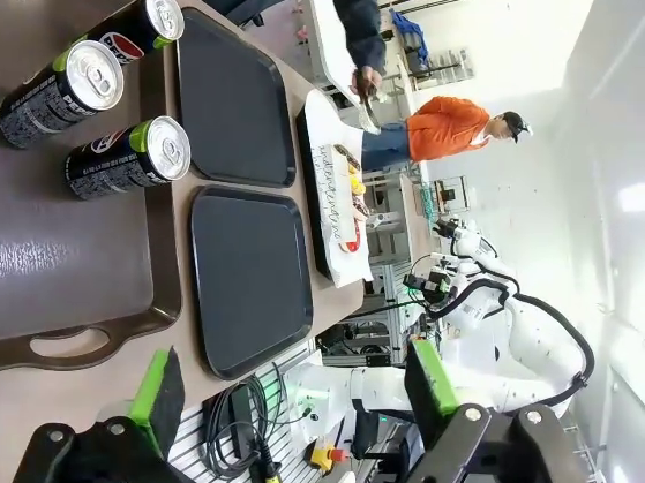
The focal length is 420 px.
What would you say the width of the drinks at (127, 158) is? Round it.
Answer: Looks like 5cm.
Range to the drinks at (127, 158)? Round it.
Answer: Maybe 31cm.
